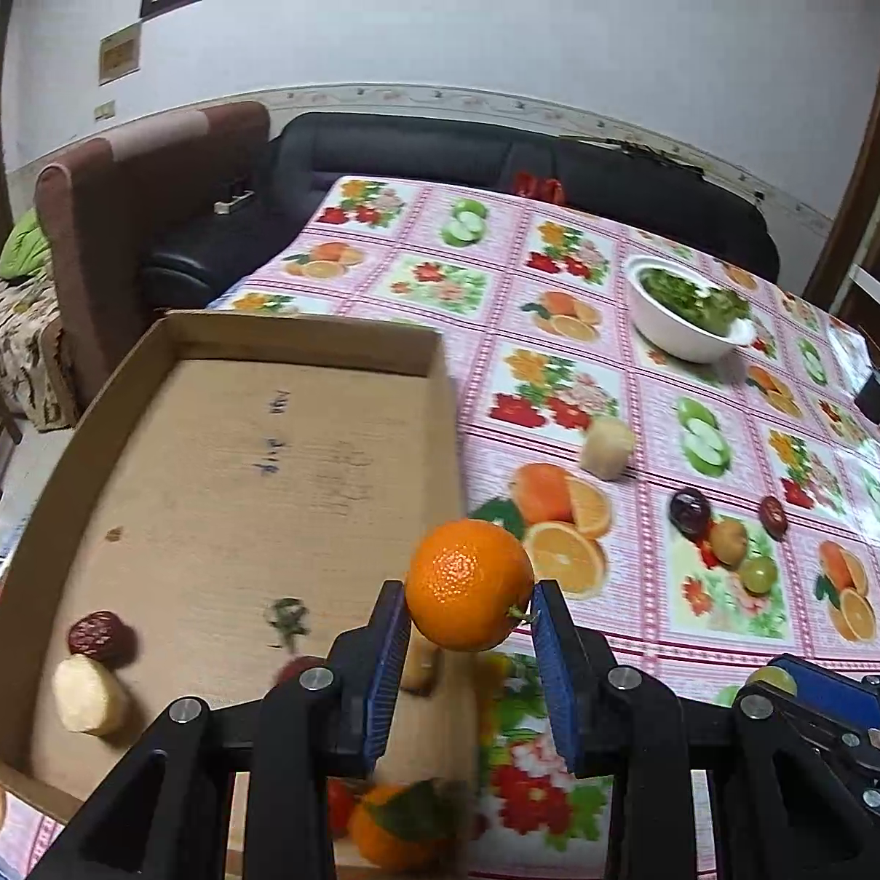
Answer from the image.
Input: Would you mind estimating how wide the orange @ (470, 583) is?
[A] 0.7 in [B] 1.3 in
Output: [B] 1.3 in
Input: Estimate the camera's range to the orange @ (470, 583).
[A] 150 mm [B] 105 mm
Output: [B] 105 mm
